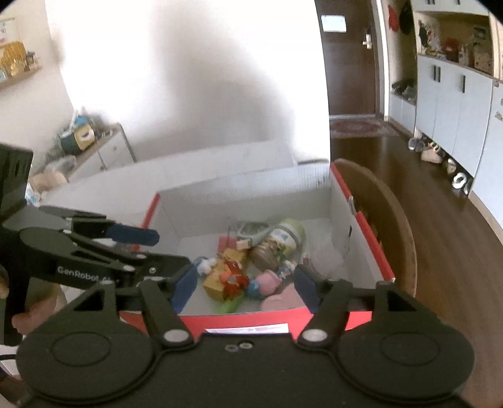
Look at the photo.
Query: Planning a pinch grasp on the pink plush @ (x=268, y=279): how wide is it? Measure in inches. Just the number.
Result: 1.2
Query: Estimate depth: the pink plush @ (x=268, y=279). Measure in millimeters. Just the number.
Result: 289
